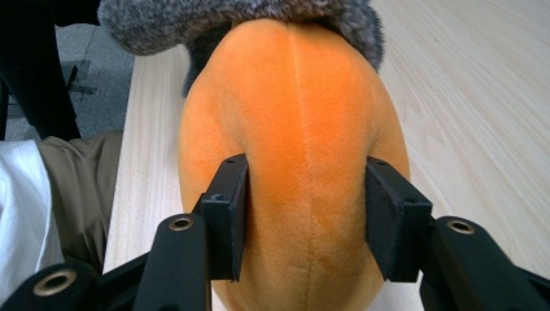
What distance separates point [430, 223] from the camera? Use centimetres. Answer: It's roughly 6.8cm from the lens.
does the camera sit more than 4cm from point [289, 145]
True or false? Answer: True.
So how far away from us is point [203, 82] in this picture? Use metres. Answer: It's about 0.109m away.
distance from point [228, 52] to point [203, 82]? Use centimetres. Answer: roughly 1.8cm
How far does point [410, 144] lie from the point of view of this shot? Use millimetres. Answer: About 236mm.
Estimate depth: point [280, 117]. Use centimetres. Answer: 8.6cm.
